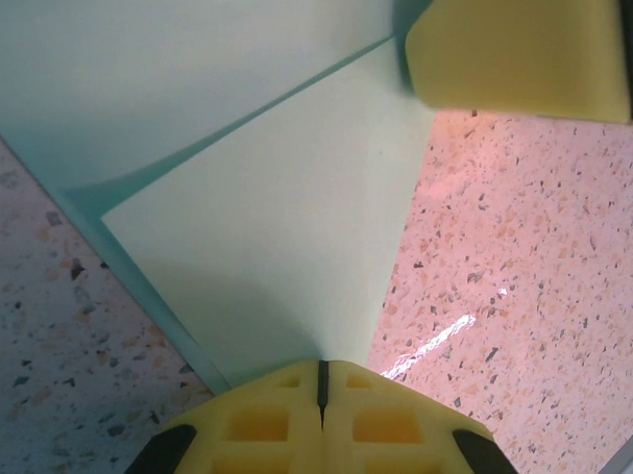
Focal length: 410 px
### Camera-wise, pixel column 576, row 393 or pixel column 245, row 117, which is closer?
pixel column 245, row 117

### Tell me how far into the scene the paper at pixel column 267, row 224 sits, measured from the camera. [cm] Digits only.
8.1

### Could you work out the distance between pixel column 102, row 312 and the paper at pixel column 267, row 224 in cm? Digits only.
3.3

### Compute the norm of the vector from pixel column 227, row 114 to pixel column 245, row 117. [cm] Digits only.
0.3

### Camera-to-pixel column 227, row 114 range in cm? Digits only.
7.3

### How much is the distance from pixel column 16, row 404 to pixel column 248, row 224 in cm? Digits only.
4.9

